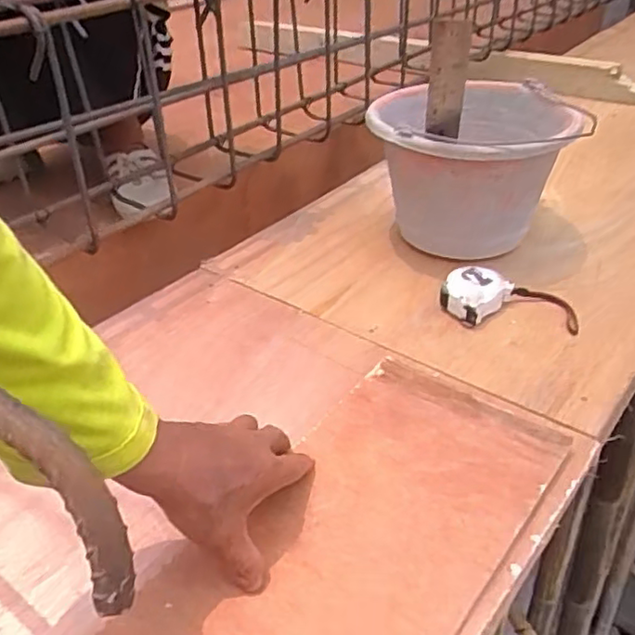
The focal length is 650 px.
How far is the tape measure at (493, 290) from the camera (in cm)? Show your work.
Endpoints: (439, 297), (574, 309)
Physical span ≈ 15.0 cm
Span in the image = √((574 − 439)² + (309 − 297)²) = 136 px
Distance = focal length × physical span / span in the image = 650 × 15.0 / 136 = 71.7 cm
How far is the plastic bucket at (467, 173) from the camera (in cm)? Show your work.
Endpoints: (368, 128), (594, 130)
Physical span ≈ 28.2 cm
Span in the image = √((594 − 368)² + (130 − 128)²) = 226 px
Distance = focal length × physical span / span in the image = 650 × 28.2 / 226 = 81.1 cm
